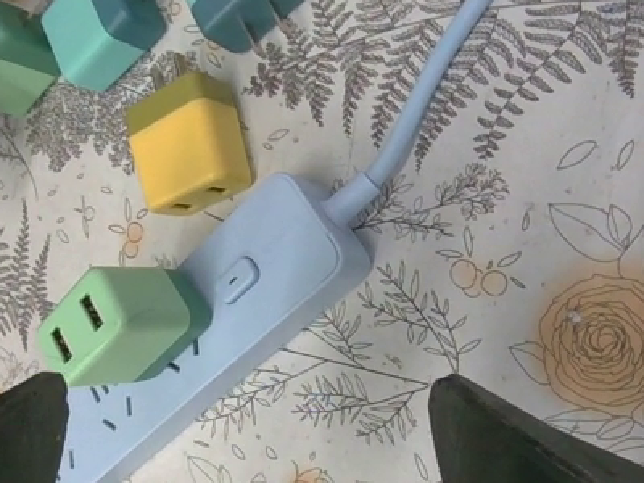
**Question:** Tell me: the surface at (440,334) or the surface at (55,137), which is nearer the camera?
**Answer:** The surface at (440,334).

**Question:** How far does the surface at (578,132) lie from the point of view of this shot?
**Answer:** 22.5 cm.

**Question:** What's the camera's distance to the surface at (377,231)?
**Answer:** 25.3 cm.

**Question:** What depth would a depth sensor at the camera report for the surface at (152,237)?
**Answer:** 30.4 cm.

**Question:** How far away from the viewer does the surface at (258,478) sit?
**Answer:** 26.7 cm.

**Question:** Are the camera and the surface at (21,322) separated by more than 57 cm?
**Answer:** No.

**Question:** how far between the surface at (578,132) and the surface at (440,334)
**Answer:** 7.6 cm.

